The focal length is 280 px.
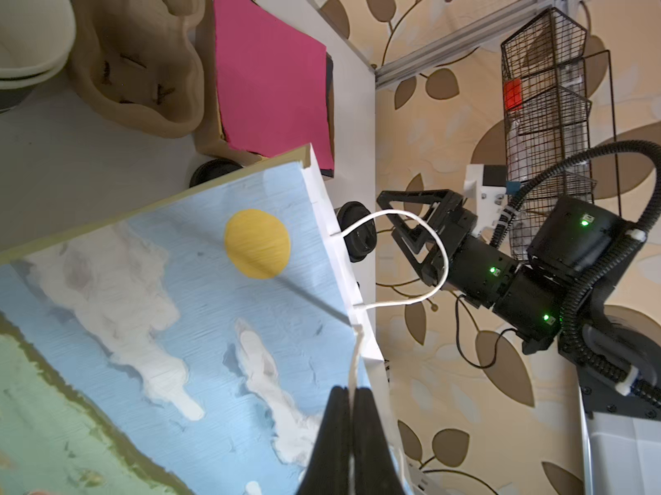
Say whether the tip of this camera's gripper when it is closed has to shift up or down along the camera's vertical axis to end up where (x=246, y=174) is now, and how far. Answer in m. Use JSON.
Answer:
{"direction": "up", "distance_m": 0.079}

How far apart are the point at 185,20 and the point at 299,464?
391 millimetres

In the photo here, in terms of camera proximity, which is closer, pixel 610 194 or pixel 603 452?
pixel 603 452

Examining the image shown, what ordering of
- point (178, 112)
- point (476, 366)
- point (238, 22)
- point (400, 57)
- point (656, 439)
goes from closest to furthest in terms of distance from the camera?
point (656, 439), point (178, 112), point (238, 22), point (476, 366), point (400, 57)

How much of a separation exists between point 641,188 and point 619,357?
0.406 metres

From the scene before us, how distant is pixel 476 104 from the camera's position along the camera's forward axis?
618 millimetres

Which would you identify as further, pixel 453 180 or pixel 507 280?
pixel 453 180

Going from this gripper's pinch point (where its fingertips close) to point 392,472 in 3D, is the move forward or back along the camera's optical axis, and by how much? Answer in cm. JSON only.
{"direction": "back", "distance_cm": 3.5}

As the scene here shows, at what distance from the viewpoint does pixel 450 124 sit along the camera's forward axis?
653 millimetres

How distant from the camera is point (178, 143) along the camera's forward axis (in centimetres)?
35.1

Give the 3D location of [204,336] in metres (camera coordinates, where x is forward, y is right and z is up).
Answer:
(0.144, -0.062, -0.042)

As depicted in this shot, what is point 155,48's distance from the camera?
0.297 m

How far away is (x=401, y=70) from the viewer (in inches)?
28.30

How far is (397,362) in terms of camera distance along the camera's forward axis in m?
0.702

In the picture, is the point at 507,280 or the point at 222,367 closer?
the point at 222,367

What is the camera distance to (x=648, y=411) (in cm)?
19.0

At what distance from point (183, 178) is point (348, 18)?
520 millimetres

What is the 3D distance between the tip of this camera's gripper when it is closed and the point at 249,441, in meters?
0.096

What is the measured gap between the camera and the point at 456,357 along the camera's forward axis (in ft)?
1.992

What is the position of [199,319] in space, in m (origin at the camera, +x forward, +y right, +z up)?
(0.142, -0.063, -0.033)

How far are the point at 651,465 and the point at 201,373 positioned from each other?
0.330 metres

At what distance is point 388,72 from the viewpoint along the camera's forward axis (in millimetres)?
741

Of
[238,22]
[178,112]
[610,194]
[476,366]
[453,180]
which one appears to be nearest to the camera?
[178,112]

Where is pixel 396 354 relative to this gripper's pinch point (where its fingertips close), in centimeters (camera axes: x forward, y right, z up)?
(61.2, 16.7, -21.1)

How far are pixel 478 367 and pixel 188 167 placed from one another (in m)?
0.640

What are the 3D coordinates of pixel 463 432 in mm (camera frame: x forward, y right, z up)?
(587, 297, -385)

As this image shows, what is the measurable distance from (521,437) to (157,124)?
75.5cm
